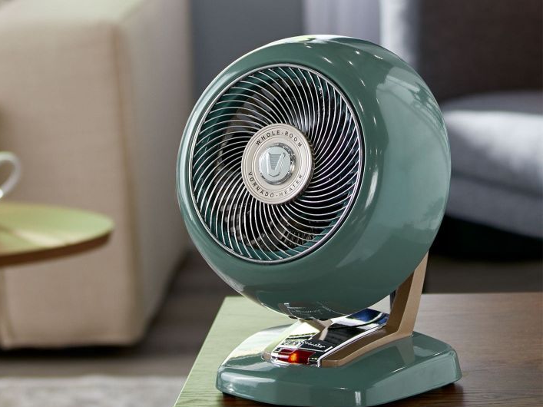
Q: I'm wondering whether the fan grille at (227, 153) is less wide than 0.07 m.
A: no
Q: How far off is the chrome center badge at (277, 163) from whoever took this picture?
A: 119.2 cm
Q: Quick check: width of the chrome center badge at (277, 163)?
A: 6.5 cm
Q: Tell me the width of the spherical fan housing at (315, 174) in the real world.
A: 22.6 cm
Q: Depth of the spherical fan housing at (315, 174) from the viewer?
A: 118.7 cm
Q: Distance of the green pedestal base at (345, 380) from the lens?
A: 120.3 cm
